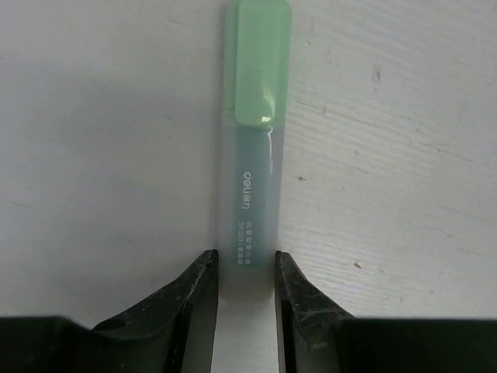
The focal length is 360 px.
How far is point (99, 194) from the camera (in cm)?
14.1
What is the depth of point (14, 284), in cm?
14.5
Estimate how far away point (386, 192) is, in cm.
15.4
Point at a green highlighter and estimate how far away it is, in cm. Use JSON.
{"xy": [258, 24], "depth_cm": 12.7}
